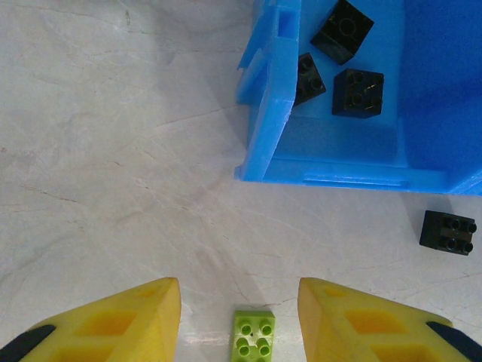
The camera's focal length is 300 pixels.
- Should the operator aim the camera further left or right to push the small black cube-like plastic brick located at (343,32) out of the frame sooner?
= left
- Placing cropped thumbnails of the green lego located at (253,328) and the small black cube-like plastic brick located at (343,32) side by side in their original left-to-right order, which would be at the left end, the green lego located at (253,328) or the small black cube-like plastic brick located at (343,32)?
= the green lego
